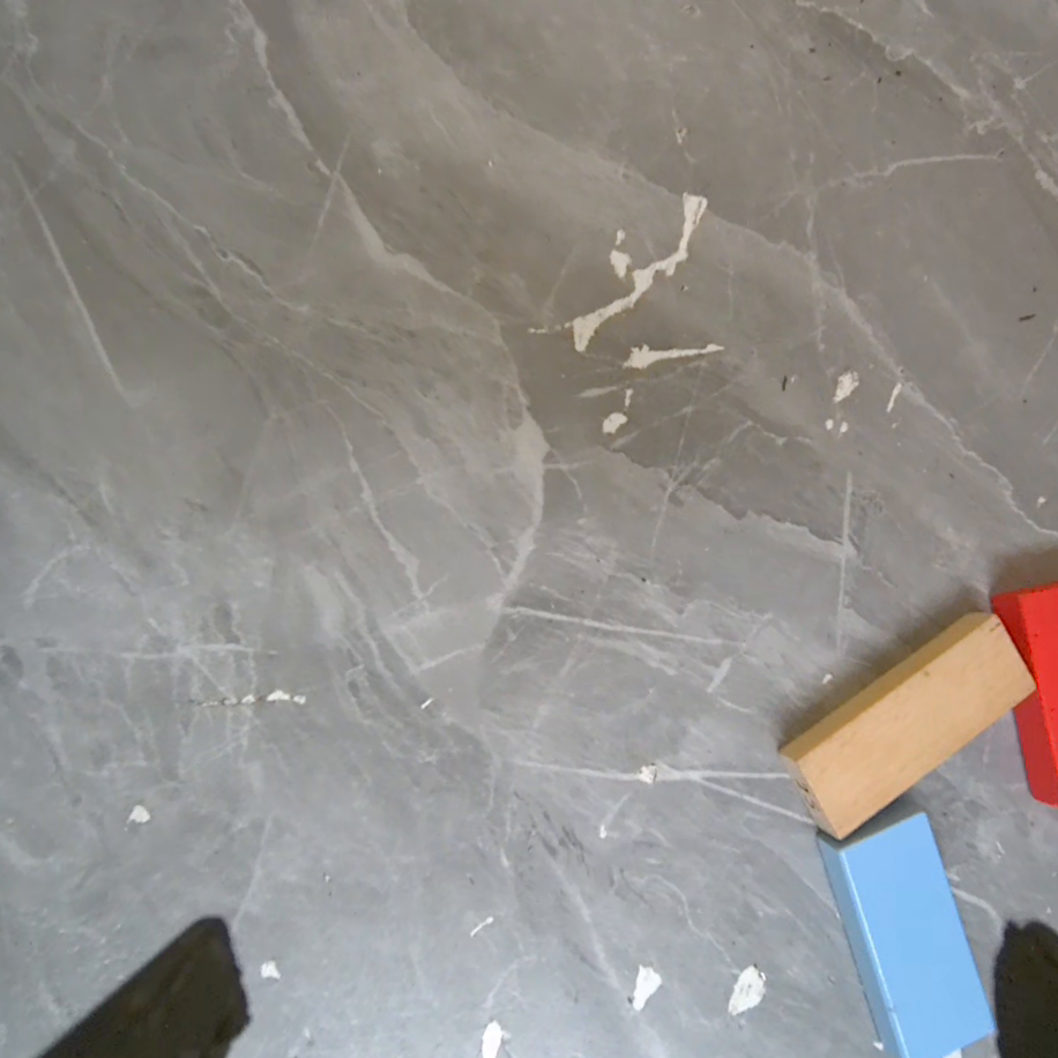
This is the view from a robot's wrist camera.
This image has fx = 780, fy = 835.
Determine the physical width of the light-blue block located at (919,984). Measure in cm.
I'd put it at 3 cm.

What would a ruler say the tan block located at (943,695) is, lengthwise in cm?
It's about 8 cm long.

